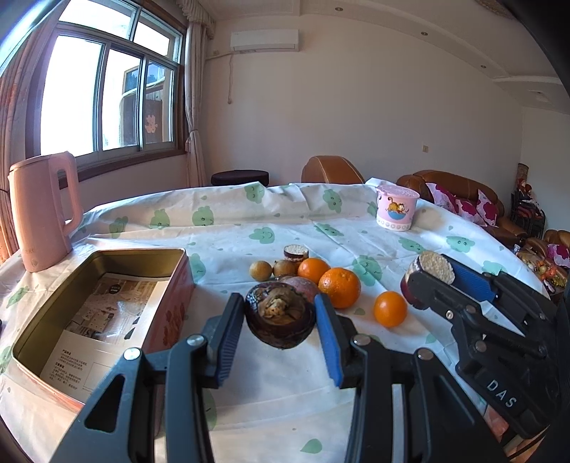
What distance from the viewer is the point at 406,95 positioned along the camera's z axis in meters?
1.928

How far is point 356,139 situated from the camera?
7.389 ft

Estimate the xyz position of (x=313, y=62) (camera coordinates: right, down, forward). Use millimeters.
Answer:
(403, -2107, 1863)

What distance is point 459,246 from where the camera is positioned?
0.317 metres

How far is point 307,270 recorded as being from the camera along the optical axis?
0.802 ft

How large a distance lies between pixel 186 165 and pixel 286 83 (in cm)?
148.3

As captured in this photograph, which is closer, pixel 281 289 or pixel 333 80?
pixel 281 289

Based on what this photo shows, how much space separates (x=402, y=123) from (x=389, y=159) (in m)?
0.535

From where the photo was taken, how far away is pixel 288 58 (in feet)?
6.077

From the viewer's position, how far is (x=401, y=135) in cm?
216.8

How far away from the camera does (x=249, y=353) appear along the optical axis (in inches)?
6.50

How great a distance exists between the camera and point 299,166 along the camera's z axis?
2.439m

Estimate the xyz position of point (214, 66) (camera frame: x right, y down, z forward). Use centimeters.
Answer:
(-77.8, -213.7, 189.7)

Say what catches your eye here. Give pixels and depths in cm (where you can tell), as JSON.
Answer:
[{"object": "pink kettle", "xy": [43, 210]}, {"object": "open tin box", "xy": [103, 313], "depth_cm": 17.8}, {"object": "dark purple mangosteen", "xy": [280, 322], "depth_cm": 10.4}, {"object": "reddish round fruit", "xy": [301, 283]}, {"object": "pink cartoon cup", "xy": [396, 210], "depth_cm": 40.4}]

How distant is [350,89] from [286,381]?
9.152 feet

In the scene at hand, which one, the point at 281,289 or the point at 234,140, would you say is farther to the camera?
the point at 234,140

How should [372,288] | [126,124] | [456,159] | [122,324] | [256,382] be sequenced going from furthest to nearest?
[456,159] → [126,124] → [372,288] → [122,324] → [256,382]
